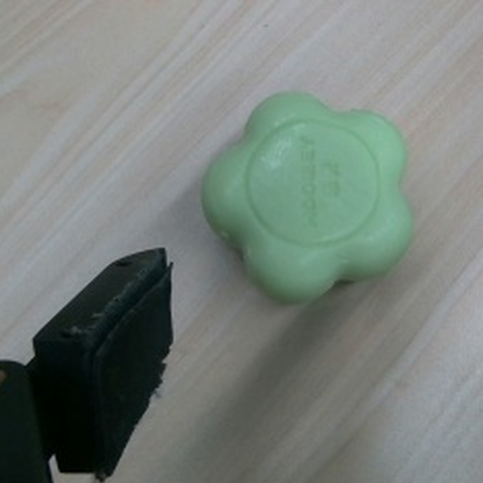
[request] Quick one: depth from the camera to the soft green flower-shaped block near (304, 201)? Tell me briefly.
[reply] The depth is 12.6 centimeters.
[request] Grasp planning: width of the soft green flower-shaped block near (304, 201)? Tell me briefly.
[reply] 6.0 centimeters or so.
